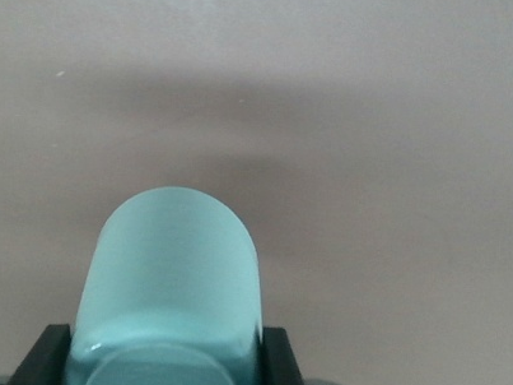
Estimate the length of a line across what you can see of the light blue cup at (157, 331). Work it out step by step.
Actual span ≈ 5.3 cm
Edge pixels: (75, 331), (260, 331)
Apparent span = 260 − 75 = 185 px
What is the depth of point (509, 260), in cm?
41.9
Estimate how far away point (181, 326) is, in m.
0.13
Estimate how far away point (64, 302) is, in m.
0.44
